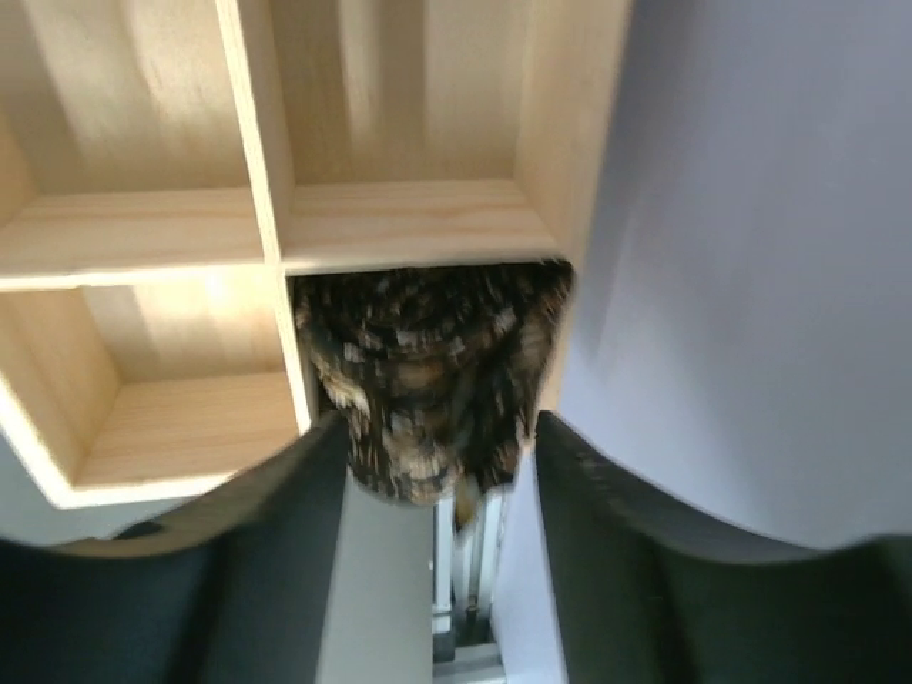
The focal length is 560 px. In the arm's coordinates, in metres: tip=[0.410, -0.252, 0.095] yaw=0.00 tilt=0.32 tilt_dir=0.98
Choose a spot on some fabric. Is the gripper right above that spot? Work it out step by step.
Fabric: at (432, 356)
Where the gripper would land: (441, 419)
Error right in the picture ≈ -0.001 m
Error up in the picture ≈ 0.015 m
Picture right, in the arm's axes = (cos(yaw), sin(yaw)) = (cos(0.00), sin(0.00)) = (1.000, 0.000)
Picture up, in the arm's axes = (-sin(yaw), cos(yaw)) = (0.000, 1.000)
Move = error right × picture right + error up × picture up = -0.001 × (1.000, 0.000) + 0.015 × (0.000, 1.000) = (-0.001, 0.015) m
Goal = tip + move = (0.410, -0.252) + (-0.001, 0.015) = (0.409, -0.237) m
Distance to move = √((-0.001)² + 0.015²) = 0.015 m
Lined up (within 0.02 m)? 0.015 < 0.02, so yes
